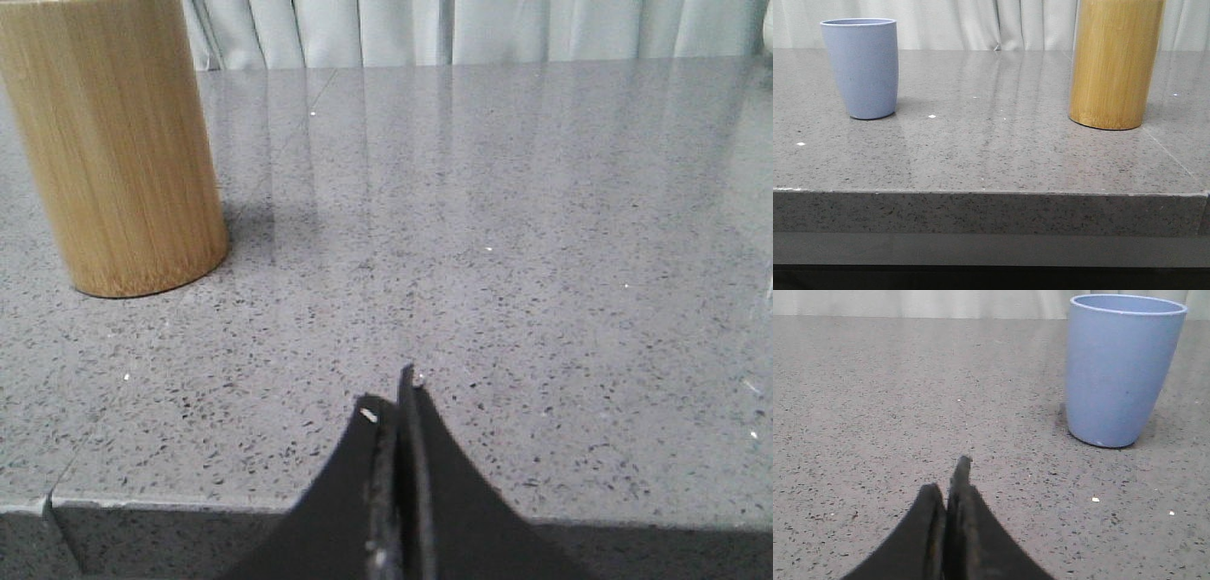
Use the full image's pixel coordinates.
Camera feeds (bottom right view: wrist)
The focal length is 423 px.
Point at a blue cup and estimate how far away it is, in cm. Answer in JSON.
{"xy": [1122, 367], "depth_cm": 29.1}
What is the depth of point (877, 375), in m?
0.475
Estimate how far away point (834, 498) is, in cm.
26.3
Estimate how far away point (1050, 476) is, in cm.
29.1
